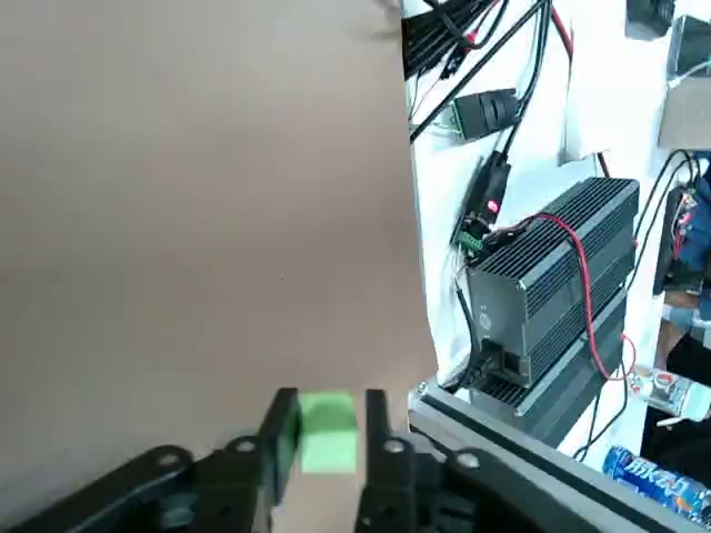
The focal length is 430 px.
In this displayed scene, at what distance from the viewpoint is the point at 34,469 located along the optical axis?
196 mm

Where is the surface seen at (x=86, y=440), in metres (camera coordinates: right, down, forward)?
(-0.132, 0.082, 0.208)

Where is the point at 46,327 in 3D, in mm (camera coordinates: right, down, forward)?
(-137, 24, 188)

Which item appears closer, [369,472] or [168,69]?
[369,472]

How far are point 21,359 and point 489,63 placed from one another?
366mm

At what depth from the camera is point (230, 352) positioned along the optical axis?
0.250 metres

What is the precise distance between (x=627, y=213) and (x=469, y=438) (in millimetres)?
326

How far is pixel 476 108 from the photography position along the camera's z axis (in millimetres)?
330

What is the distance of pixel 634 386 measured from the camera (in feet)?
2.511

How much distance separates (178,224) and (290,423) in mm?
131

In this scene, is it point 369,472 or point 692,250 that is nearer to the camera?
point 369,472

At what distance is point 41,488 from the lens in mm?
199

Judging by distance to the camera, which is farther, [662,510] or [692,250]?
[692,250]

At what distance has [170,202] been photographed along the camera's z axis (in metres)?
0.212

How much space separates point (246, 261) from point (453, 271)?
200 mm

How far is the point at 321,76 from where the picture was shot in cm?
25.3

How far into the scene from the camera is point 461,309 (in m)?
0.398

